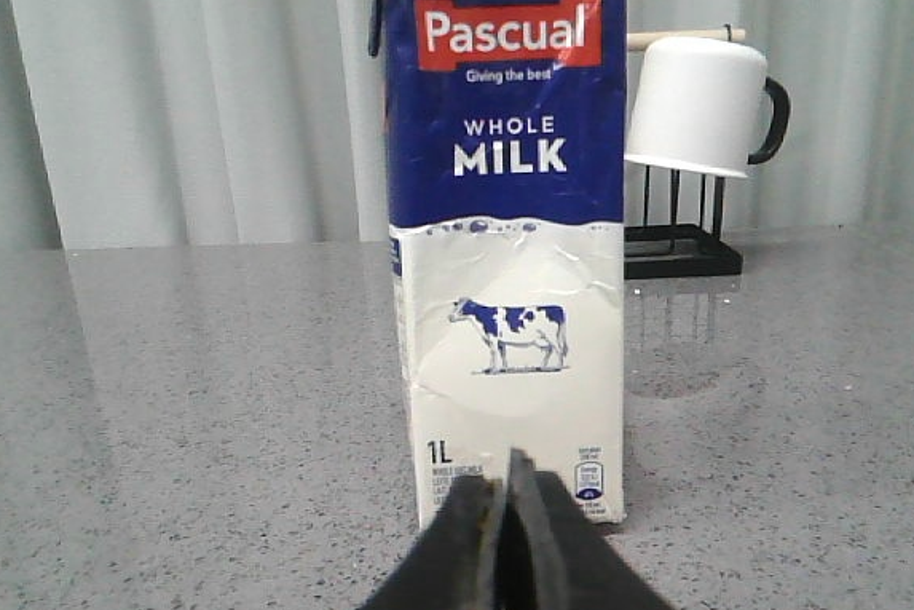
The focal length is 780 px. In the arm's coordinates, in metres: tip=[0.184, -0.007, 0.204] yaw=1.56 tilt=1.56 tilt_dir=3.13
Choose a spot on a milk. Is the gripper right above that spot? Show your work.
Milk: pixel (504, 87)
Spot straight below the gripper: below the picture
Error right in the picture ~ 0.001 m
Error up in the picture ~ 0.154 m
Picture right, in the arm's axes = (cos(yaw), sin(yaw)) = (cos(1.56), sin(1.56)) = (0.011, 1.000)
Picture up, in the arm's axes = (-sin(yaw), cos(yaw)) = (-1.000, 0.011)
Move = error right * picture right + error up * picture up = 0.001 * (0.011, 1.000) + 0.154 * (-1.000, 0.011) = (-0.154, 0.003) m
Goal = tip + move = (0.184, -0.007) + (-0.154, 0.003) = (0.030, -0.004) m
Distance to move = sqrt((-0.154)**2 + 0.003**2) = 0.154 m
Lined up (within 0.02 m)? 0.154 >= 0.02, so no
